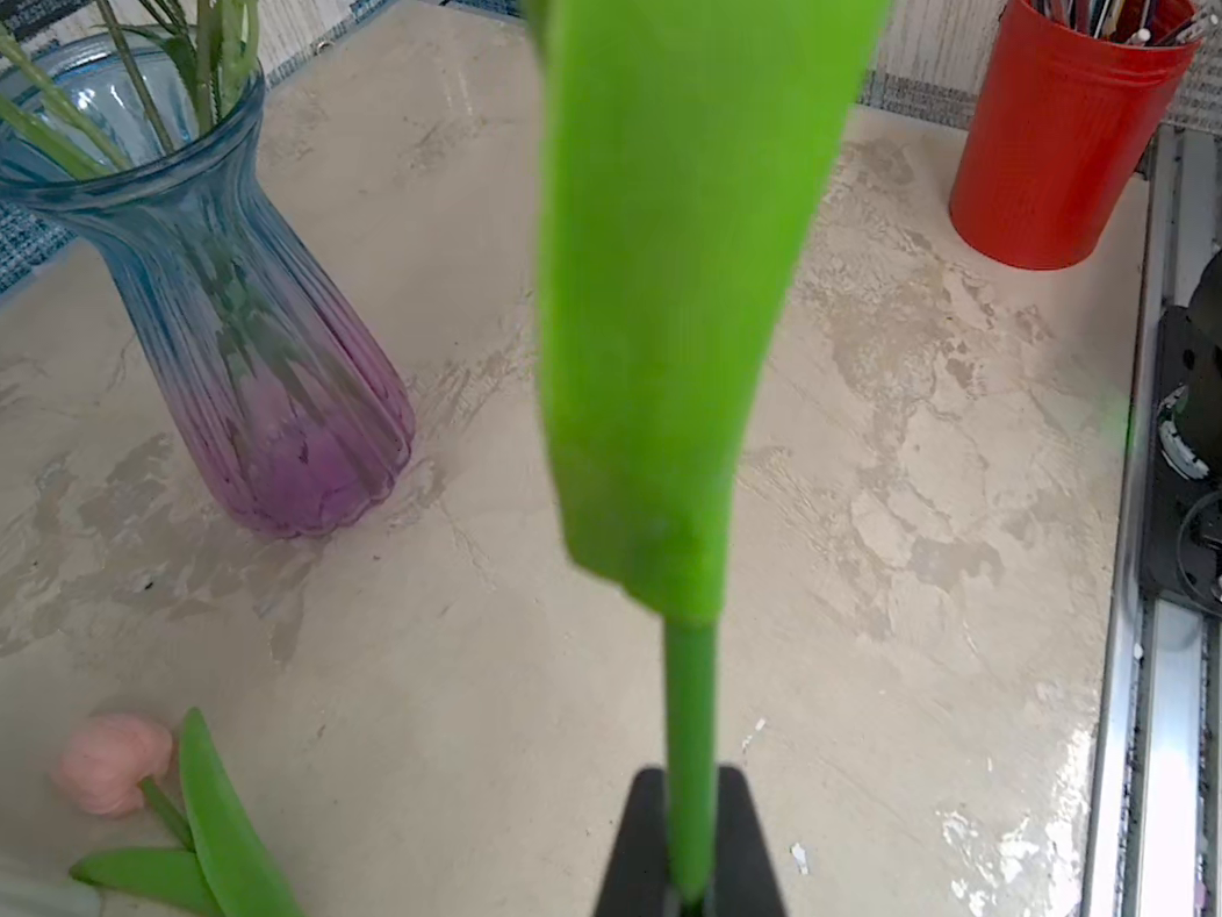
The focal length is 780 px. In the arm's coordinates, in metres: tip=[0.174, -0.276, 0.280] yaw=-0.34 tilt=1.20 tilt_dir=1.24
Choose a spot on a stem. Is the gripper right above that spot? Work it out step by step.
Stem: pixel (688, 639)
Spot straight below the gripper: (704, 810)
Offset right in the picture: about -0.001 m
Offset up in the picture: about 0.007 m
Picture right, in the arm's axes = (cos(yaw), sin(yaw)) = (cos(-0.34), sin(-0.34)) = (0.943, -0.333)
Picture up, in the arm's axes = (-sin(yaw), cos(yaw)) = (0.333, 0.943)
Move = offset right * picture right + offset up * picture up = -0.001 * (0.943, -0.333) + 0.007 * (0.333, 0.943) = (0.001, 0.007) m
Target = tip + move = (0.174, -0.276) + (0.001, 0.007) = (0.175, -0.269) m
Distance to move = sqrt(0.001^2 + 0.007^2) = 0.007 m
Lined up (within 0.02 m)? 0.007 < 0.02, so yes
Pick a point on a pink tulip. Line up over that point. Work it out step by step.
Pink tulip: pixel (123, 746)
Spot straight below the gripper: (704, 810)
Offset right in the picture: about -0.247 m
Offset up in the picture: about 0.081 m
Picture right, in the arm's axes = (cos(yaw), sin(yaw)) = (cos(-0.34), sin(-0.34)) = (0.943, -0.333)
Picture up, in the arm's axes = (-sin(yaw), cos(yaw)) = (0.333, 0.943)
Move = offset right * picture right + offset up * picture up = -0.247 * (0.943, -0.333) + 0.081 * (0.333, 0.943) = (-0.206, 0.159) m
Target = tip + move = (0.174, -0.276) + (-0.206, 0.159) = (-0.032, -0.117) m
Distance to move = sqrt((-0.206)^2 + 0.159^2) = 0.260 m
Lined up before the move (within 0.02 m)? 0.260 >= 0.02, so no
